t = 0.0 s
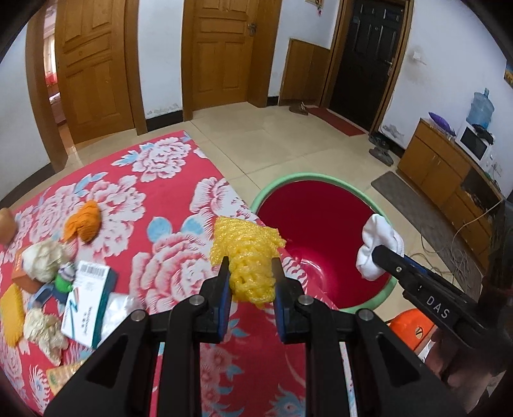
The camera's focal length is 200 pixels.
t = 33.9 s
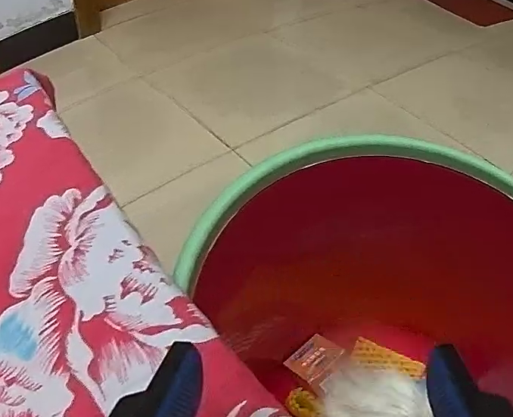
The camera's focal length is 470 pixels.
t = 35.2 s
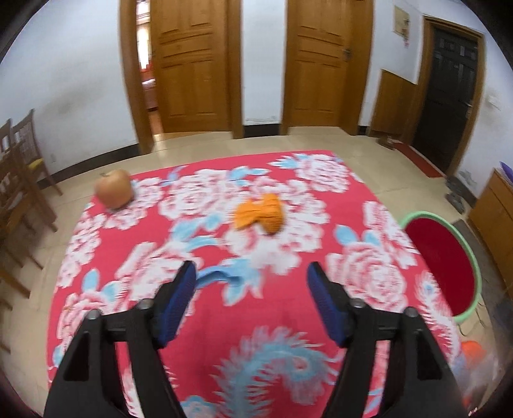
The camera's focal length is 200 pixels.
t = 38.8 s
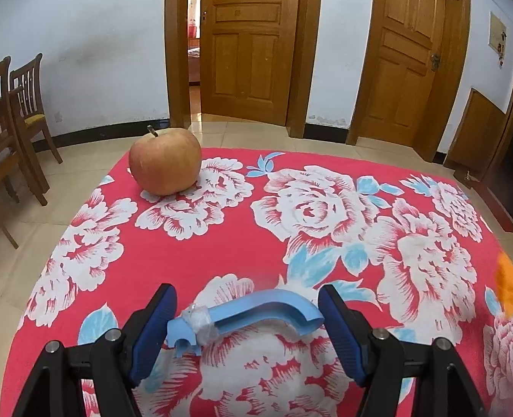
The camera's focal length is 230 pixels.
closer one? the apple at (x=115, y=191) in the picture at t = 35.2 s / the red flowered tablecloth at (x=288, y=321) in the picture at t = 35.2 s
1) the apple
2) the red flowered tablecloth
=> 2
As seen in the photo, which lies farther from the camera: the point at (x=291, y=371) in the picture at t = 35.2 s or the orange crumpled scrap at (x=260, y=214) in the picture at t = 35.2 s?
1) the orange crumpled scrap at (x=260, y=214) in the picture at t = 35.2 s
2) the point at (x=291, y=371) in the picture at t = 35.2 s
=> 1
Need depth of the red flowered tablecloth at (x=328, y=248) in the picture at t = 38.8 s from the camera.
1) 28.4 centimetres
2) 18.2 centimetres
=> 2
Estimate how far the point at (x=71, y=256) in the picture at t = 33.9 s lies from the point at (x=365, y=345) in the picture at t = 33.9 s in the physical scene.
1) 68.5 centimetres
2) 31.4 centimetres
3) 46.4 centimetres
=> 2
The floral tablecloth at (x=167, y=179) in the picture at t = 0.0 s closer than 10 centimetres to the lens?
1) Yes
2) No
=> 2
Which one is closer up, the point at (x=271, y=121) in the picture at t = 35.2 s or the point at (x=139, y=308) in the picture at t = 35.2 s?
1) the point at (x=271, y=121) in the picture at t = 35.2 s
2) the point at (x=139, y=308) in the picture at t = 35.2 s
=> 2
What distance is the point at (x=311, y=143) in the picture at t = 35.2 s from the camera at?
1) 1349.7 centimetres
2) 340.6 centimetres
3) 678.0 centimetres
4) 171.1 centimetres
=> 4
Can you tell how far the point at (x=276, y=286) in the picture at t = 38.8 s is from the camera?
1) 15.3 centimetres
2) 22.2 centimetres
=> 1
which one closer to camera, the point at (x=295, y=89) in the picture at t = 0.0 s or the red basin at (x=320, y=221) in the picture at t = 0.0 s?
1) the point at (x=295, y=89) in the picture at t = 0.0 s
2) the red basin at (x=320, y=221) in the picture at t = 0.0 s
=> 2
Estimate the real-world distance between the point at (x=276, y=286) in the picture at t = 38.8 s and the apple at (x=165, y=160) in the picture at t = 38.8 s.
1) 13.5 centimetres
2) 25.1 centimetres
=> 1
